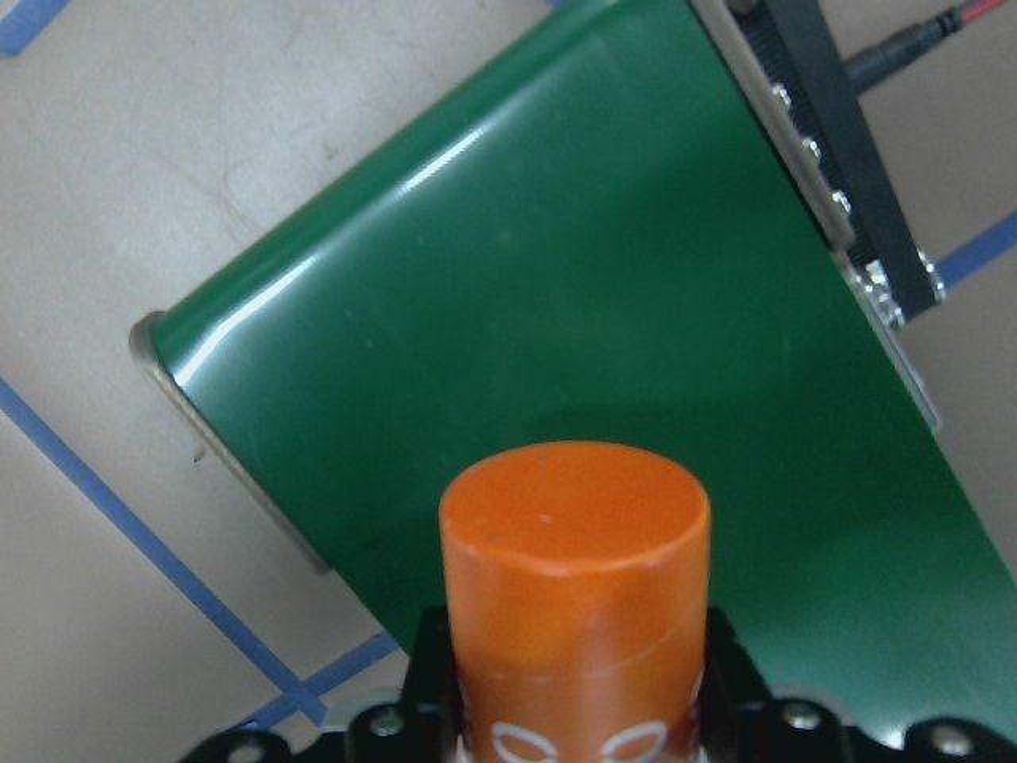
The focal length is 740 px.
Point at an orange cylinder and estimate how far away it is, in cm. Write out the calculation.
Position in the image: (577, 541)
Edges: (448, 602), (704, 602)
Span in the image = 704 - 448 = 256 px
Actual span ≈ 4.5 cm
Depth = focal length × actual span / span in the image = 740 × 4.5 / 256 = 13.0 cm
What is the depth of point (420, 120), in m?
0.171
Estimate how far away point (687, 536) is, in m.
0.121
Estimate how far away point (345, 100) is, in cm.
23.2
